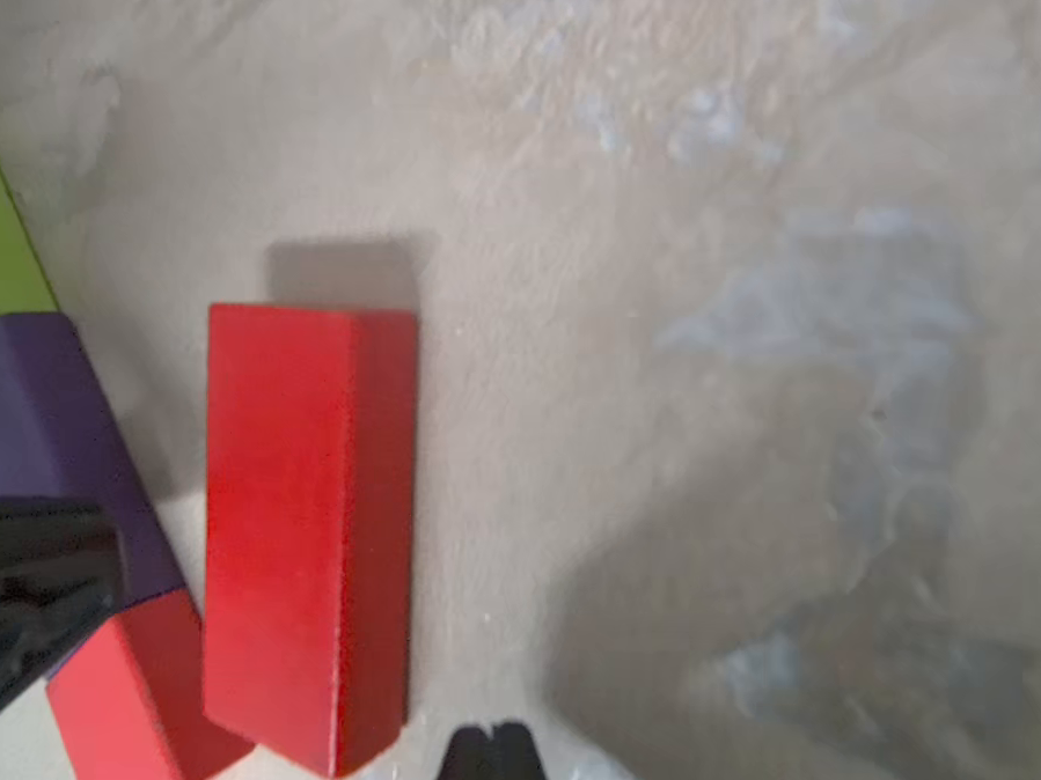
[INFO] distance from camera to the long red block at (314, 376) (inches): 4.2
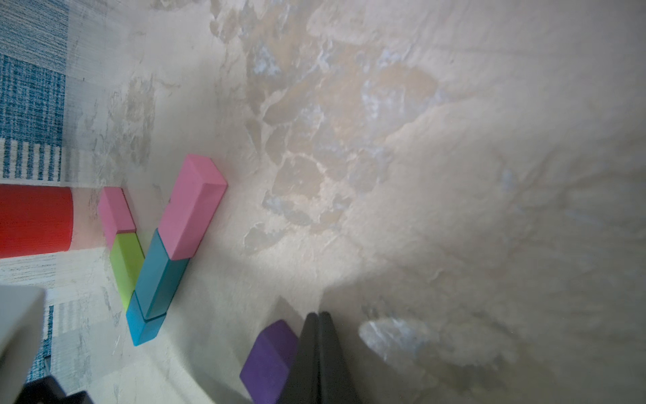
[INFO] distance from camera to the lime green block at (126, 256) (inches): 7.9
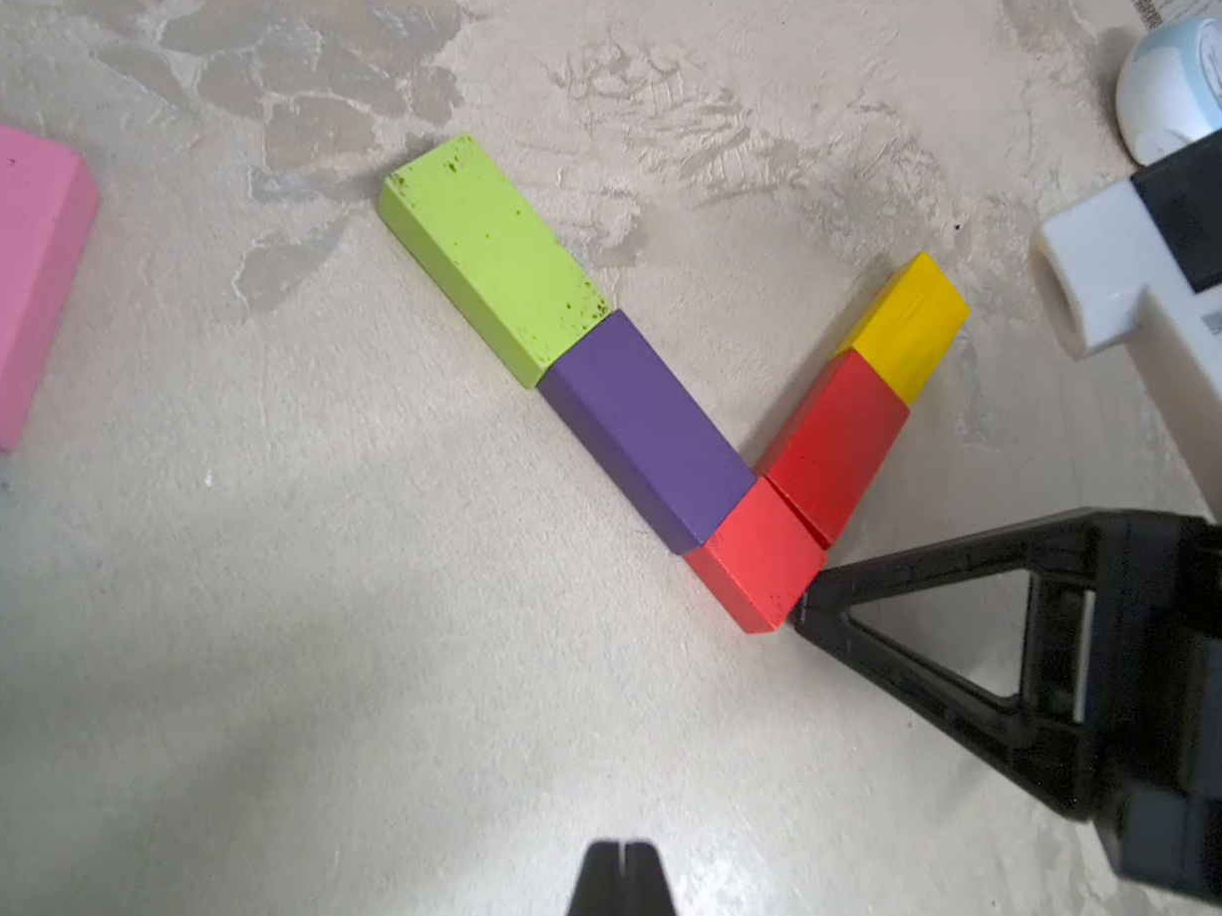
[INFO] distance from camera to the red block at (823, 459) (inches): 8.2
